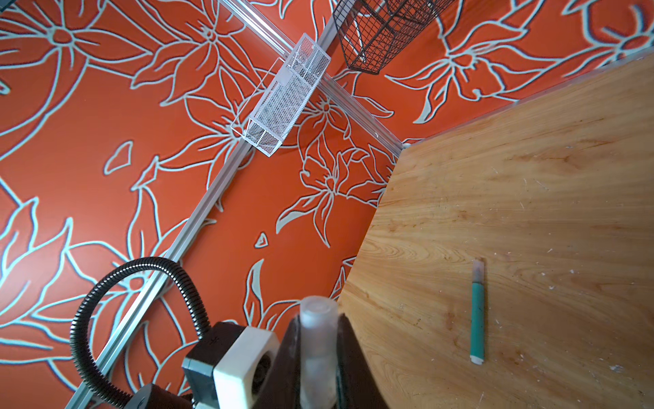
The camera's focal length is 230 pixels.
Estimate how far from the lens the green pen at (x=477, y=315) is. Reply in plain English. -> The green pen at (x=477, y=315) lies at roughly 32.0 centimeters from the camera.
Tell me the distance from the viewpoint to the surface at (x=370, y=19). Reply in plain English. -> The z-distance from the camera to the surface at (x=370, y=19) is 49.1 centimeters.
I want to know how far the surface at (x=286, y=216) is from the camera. Reply in plain English. -> From the viewpoint of this photo, the surface at (x=286, y=216) is 65.1 centimeters away.
Tell me: the surface at (x=554, y=355) or the surface at (x=340, y=205), which is nearer the camera? Reply in plain English. -> Between the surface at (x=554, y=355) and the surface at (x=340, y=205), the one that comes first in depth is the surface at (x=554, y=355).
Between the surface at (x=508, y=265) and the surface at (x=266, y=280), what's closest to the camera? Reply in plain English. -> Between the surface at (x=508, y=265) and the surface at (x=266, y=280), the one closer to the camera is the surface at (x=508, y=265).
What's the z-distance of the surface at (x=497, y=299) from the camera? Reply in plain English. -> Along the camera's viewing axis, the surface at (x=497, y=299) is 32.0 centimeters out.
Find the real distance, not the image one, between the green pen at (x=477, y=315) and the surface at (x=286, y=216). Reply in plain English. -> The distance separating the green pen at (x=477, y=315) and the surface at (x=286, y=216) is roughly 46.8 centimeters.
I need the actual distance from the surface at (x=370, y=19) to the surface at (x=554, y=355), not the on-screen one. Reply in plain English. -> The real-world distance between the surface at (x=370, y=19) and the surface at (x=554, y=355) is approximately 59.2 centimeters.
